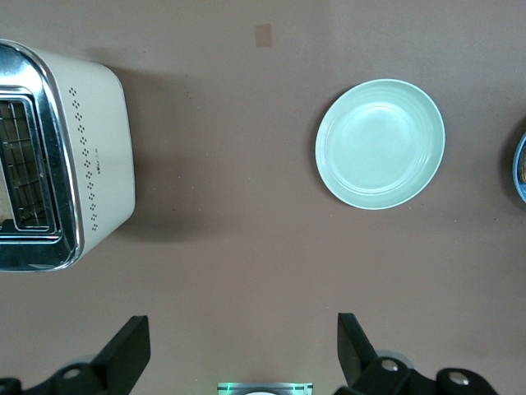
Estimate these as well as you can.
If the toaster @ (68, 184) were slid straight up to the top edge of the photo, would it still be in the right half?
no
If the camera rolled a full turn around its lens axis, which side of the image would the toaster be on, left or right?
left
